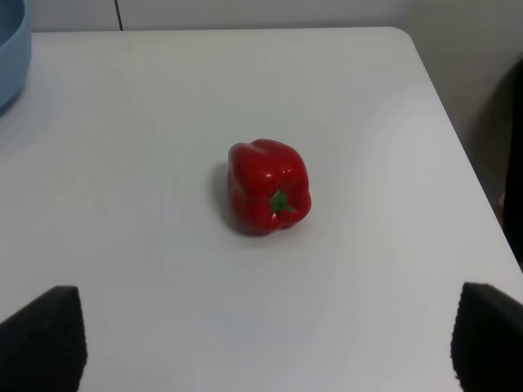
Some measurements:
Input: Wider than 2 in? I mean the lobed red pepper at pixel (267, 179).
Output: yes
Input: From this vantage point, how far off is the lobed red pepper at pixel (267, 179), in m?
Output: 0.414
